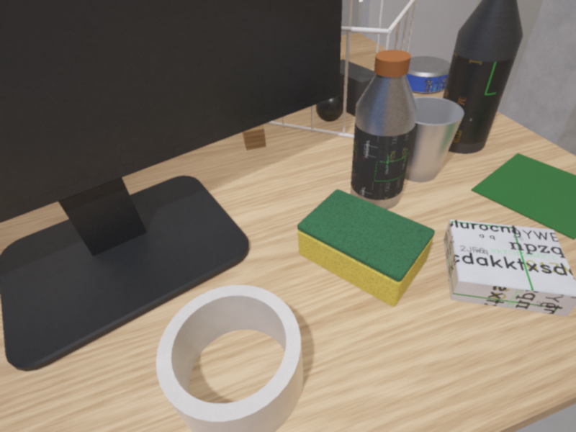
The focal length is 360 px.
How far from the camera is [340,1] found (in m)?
0.352

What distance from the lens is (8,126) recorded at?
0.255m

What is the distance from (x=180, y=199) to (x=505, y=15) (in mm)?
395

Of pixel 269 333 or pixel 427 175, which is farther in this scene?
pixel 427 175

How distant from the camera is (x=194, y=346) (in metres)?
0.276

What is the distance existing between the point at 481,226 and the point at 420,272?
0.070 metres

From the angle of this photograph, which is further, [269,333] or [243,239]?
[243,239]

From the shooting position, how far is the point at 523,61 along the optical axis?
4.636 feet

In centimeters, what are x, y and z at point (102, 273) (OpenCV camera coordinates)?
(-17.5, 5.4, 34.3)

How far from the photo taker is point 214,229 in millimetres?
378

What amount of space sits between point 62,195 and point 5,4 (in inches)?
5.46

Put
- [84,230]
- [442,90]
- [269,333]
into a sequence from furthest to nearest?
[442,90] > [84,230] > [269,333]

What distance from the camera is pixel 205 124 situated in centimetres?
34.0

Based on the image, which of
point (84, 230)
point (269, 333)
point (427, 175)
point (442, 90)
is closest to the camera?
point (269, 333)

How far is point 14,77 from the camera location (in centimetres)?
24.2

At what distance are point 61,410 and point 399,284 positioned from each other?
267 millimetres

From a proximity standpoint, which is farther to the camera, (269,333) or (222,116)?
(222,116)

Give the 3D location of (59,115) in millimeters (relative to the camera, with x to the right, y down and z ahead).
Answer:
(-170, -75, 269)

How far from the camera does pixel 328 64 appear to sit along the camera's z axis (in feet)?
1.260

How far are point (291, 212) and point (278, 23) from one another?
0.614 ft

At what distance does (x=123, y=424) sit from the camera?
25.2cm

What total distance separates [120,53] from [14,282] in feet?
0.780

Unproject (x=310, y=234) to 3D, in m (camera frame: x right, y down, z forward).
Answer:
(0.020, 0.016, 0.323)
